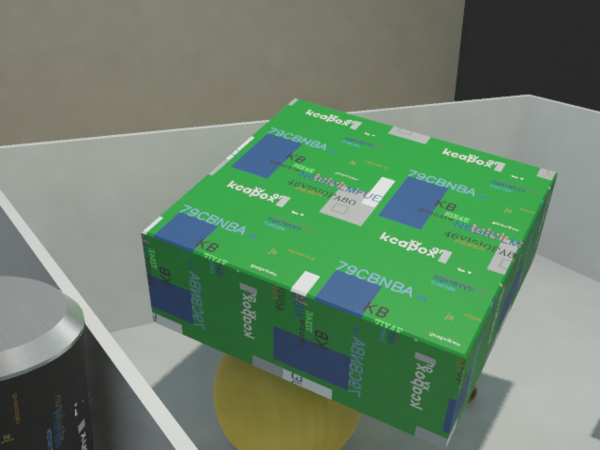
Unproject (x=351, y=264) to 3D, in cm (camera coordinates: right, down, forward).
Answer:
(1.9, 1.5, 28.2)

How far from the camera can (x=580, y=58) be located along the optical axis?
3.566 meters

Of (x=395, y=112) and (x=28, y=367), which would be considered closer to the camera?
(x=28, y=367)

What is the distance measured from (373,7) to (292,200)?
3536 millimetres

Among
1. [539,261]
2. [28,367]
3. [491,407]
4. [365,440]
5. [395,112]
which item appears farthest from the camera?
[539,261]

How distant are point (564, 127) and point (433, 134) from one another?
98 mm

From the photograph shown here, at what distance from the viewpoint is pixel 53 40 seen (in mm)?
2805

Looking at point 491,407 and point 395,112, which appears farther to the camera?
point 395,112

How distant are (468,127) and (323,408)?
30.2 cm

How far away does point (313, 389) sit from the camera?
0.296 m

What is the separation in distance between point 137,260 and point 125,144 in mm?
69

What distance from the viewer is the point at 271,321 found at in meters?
0.286

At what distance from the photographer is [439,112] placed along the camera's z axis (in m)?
0.532

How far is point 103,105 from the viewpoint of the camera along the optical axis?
2.998 metres

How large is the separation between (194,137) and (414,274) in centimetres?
20.2

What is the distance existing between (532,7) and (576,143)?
346.0 cm

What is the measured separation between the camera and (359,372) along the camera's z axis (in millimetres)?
277

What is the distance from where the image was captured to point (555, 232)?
57.3 centimetres

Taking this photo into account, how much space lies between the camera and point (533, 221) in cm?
30.6

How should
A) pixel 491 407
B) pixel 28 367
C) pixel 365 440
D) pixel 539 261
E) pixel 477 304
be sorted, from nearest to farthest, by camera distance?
1. pixel 28 367
2. pixel 477 304
3. pixel 365 440
4. pixel 491 407
5. pixel 539 261

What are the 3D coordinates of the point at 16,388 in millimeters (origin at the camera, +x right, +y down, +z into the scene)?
(-65, 37, 176)

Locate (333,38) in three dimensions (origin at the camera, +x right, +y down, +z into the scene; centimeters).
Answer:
(15.5, -86.9, 358.6)

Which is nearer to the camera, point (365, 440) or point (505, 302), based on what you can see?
point (505, 302)
